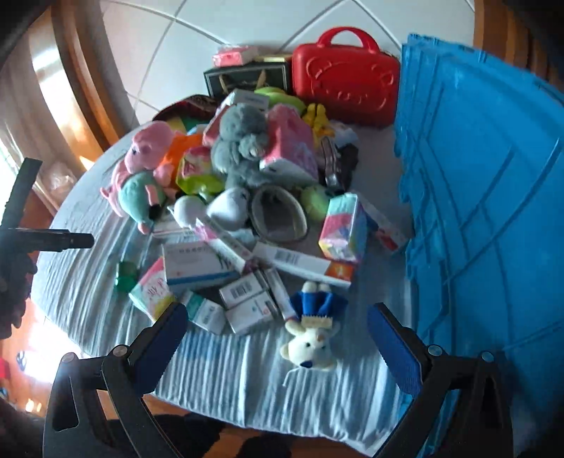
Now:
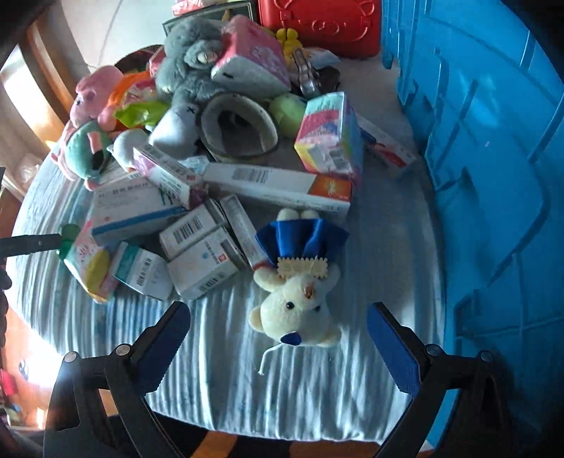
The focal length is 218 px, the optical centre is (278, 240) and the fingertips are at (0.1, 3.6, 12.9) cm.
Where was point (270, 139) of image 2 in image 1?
[301, 229]
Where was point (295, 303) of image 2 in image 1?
[311, 343]
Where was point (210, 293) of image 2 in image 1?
[252, 332]
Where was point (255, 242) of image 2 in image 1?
[287, 303]
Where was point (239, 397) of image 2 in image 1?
[266, 402]
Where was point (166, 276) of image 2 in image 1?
[223, 319]
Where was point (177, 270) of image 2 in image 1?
[233, 316]
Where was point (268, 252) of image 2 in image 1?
[296, 310]
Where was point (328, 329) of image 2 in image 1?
[329, 360]
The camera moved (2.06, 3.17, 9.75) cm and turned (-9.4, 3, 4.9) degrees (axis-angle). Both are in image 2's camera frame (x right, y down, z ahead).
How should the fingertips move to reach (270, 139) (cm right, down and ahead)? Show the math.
In image 1: (301, 229)
Lens distortion: too large to triangulate
Estimated depth ≈ 20.8 cm
Right of the camera ≈ -0.7 cm
Down from the camera ≈ -10.5 cm
Offset = (right, down, depth) − fingertips = (-0.7, -10.5, 20.8) − (0.1, 3.6, 12.9) = (-0.8, -14.1, 7.9) cm
Between the fingers? no
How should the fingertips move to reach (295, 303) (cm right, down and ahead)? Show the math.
In image 1: (311, 343)
Lens distortion: small
Corrected for the turn = (311, 343) rotated by (9.4, -3, -4.9) degrees = (304, 299)
Parallax in x = 304 − 295 = 9 px, too small to triangulate
Estimated depth ≈ 13.3 cm
Right of the camera ≈ 1.1 cm
Down from the camera ≈ 4.0 cm
Offset = (right, down, depth) − fingertips = (1.1, 4.0, 13.3) − (0.1, 3.6, 12.9) = (1.0, 0.4, 0.4) cm
Between the fingers? yes
